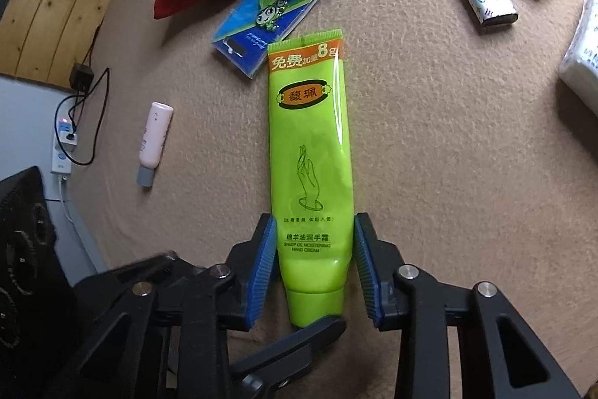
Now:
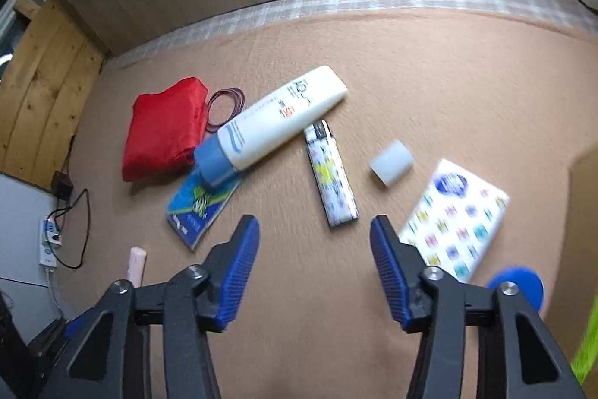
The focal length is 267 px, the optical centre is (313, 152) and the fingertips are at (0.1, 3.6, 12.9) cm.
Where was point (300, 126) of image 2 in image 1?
out of view
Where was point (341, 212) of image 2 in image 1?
[497, 7]
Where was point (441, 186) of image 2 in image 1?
out of view
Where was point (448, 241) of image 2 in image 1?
out of view
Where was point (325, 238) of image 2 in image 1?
[471, 44]
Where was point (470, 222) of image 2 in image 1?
out of view
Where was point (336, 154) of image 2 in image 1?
out of view
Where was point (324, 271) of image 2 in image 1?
[475, 94]
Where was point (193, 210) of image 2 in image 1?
[256, 24]
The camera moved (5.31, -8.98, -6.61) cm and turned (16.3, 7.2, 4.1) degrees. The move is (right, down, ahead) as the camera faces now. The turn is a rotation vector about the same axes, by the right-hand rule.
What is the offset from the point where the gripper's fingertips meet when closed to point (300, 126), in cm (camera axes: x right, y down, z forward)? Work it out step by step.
Same point in image 1: out of view, so can't triangulate
Estimated depth ≈ 21.8 cm
Right of the camera = (x − centre x) × depth / focal length = (300 − 313) × 21.8 / 267 = -1.1 cm
Down from the camera = (y − centre y) × depth / focal length = (126 − 152) × 21.8 / 267 = -2.1 cm
From the fingertips = (right, down, depth) − fingertips = (-1.1, -2.1, 21.8) − (0.1, 3.6, 12.9) = (-1.2, -5.7, 8.9) cm
Would closing now pinch that exact spot? no
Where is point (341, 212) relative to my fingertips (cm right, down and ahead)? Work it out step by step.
Same point in image 1: (497, 7)
Lens distortion: too large to triangulate
Estimated depth ≈ 18.6 cm
Right of the camera = (x − centre x) × depth / focal length = (341 − 313) × 18.6 / 267 = 2.0 cm
Down from the camera = (y − centre y) × depth / focal length = (212 − 152) × 18.6 / 267 = 4.2 cm
From the fingertips = (right, down, depth) − fingertips = (2.0, 4.2, 18.6) − (0.1, 3.6, 12.9) = (1.9, 0.6, 5.7) cm
Would closing now pinch that exact spot? no
